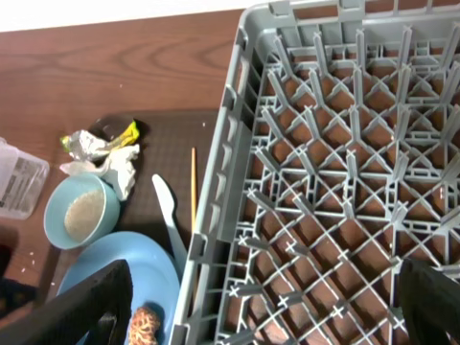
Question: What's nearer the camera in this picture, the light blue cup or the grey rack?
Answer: the grey rack

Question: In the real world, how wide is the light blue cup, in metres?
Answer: 0.125 meters

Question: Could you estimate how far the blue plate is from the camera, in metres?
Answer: 0.444 meters

